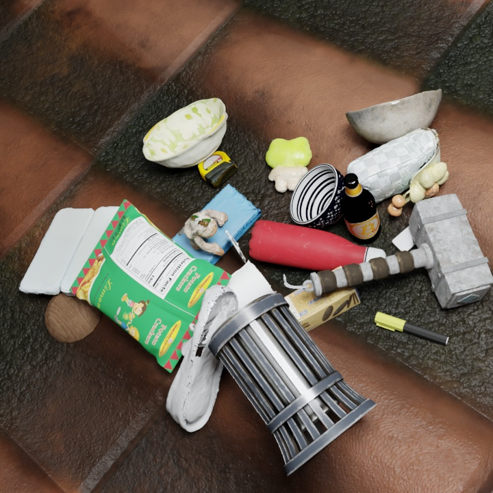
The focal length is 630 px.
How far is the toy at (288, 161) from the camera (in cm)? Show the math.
Edges: (281, 138), (281, 193)
Actual size across the line of sight ≈ 10.6 cm
Size in the image = 193 - 138 = 55 px
Distance from the camera = focal length × actual size / size in the image = 630 × 10.6 / 55 = 121.4 cm
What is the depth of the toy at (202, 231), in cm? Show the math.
Edges: (213, 209), (213, 254)
Actual size across the line of sight ≈ 7.9 cm
Size in the image = 254 - 209 = 45 px
Distance from the camera = focal length × actual size / size in the image = 630 × 7.9 / 45 = 110.6 cm
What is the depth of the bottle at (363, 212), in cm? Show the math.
Edges: (351, 172), (366, 244)
Actual size across the line of sight ≈ 12.3 cm
Size in the image = √((366 - 351)² + (244 - 172)²) = 74 px
Distance from the camera = focal length × actual size / size in the image = 630 × 12.3 / 74 = 104.7 cm
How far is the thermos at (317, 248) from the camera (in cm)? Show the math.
Edges: (250, 231), (386, 255)
Actual size across the line of sight ≈ 24.2 cm
Size in the image = √((386 - 250)² + (255 - 231)²) = 138 px
Distance from the camera = focal length × actual size / size in the image = 630 × 24.2 / 138 = 110.5 cm
